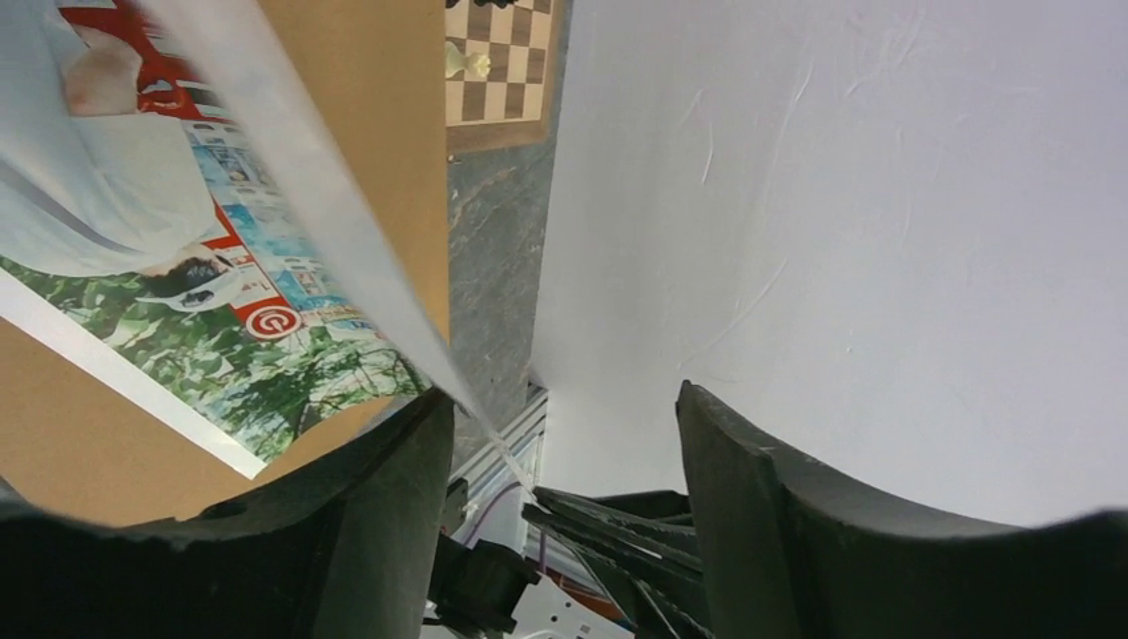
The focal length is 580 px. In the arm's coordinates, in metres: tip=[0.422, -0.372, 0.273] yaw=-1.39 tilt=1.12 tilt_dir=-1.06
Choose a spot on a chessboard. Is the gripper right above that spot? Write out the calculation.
Chessboard: at (499, 105)
Where the gripper would land: (77, 228)
Offset right in the image: about 0.329 m
Offset up in the image: about -0.023 m, after correcting for the viewing angle (in raw pixels, the point is above the landing spot)
Image right, in the arm's axes = (cos(yaw), sin(yaw)) = (cos(-1.39), sin(-1.39)) = (0.180, -0.984)
Image up, in the arm's axes = (-sin(yaw), cos(yaw)) = (0.984, 0.180)
Move = offset right * image right + offset up * image up = 0.329 * (0.180, -0.984) + (-0.023) * (0.984, 0.180) = (0.037, -0.328) m
Target = tip + move = (0.422, -0.372) + (0.037, -0.328) = (0.459, -0.700) m
Distance to move = sqrt(0.037^2 + (-0.328)^2) = 0.330 m
Lined up (within 0.02 m)? 0.330 >= 0.02, so no
